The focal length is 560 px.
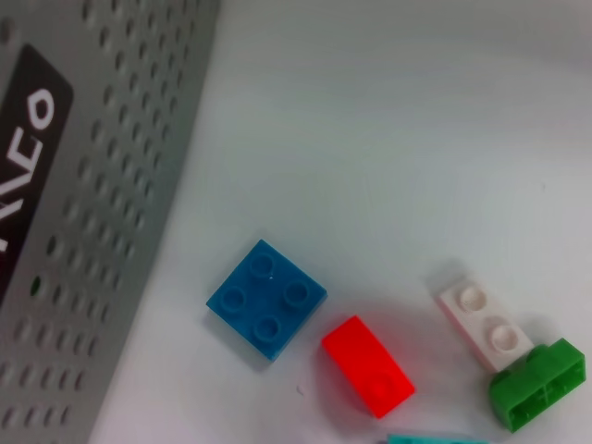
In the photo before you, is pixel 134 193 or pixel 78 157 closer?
pixel 78 157

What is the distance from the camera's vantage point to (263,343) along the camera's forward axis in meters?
0.20

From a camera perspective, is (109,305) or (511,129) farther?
(511,129)

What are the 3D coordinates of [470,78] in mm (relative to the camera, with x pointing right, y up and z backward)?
(71, 59, -225)

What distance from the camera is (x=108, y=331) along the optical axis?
0.575 ft

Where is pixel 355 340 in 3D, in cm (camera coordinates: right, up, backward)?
(2.2, -3.9, -19.0)

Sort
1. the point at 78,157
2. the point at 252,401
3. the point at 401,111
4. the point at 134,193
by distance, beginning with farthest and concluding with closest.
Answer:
the point at 401,111
the point at 252,401
the point at 134,193
the point at 78,157

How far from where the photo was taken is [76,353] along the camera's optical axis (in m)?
0.16

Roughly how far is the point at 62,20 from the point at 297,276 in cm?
11.3

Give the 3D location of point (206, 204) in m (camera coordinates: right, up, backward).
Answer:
(-0.032, 0.008, -0.218)

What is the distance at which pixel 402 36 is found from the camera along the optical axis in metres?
0.23

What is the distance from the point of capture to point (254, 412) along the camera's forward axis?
19.6 centimetres

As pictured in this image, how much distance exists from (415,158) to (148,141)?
0.10 metres

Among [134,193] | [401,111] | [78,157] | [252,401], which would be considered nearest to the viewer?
[78,157]

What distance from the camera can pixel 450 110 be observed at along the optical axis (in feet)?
0.73

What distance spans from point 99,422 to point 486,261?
14.8cm

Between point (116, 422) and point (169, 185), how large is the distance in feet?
0.28

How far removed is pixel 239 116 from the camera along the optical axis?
227 mm

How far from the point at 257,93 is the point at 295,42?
2.8cm

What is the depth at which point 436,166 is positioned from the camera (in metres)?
0.22

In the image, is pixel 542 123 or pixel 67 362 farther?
pixel 542 123

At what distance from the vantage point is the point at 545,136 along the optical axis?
21.7 cm

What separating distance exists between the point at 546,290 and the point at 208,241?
0.12 meters
